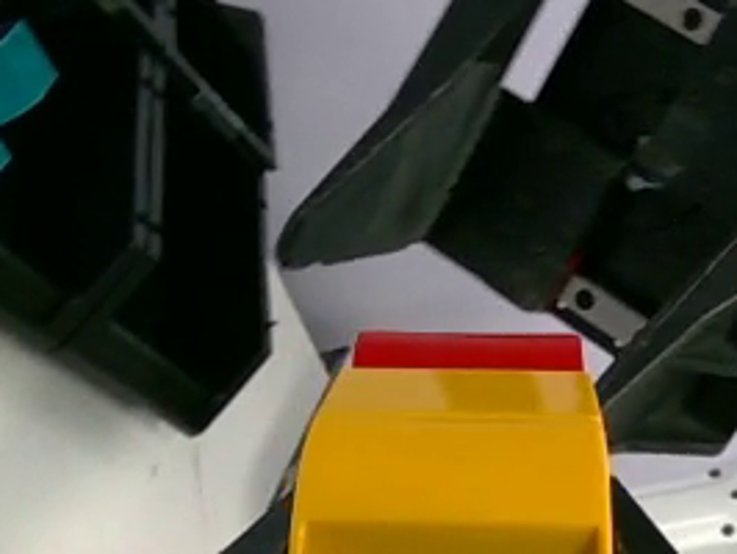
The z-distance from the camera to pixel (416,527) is 102 millimetres.
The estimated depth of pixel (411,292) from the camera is 903 millimetres.
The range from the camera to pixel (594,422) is 111 millimetres.
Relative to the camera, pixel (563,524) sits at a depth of 100 millimetres.
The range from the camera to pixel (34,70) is 570 millimetres.
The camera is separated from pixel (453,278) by 891 millimetres.
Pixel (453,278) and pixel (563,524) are 793 millimetres apart.
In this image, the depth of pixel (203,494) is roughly 672 millimetres.
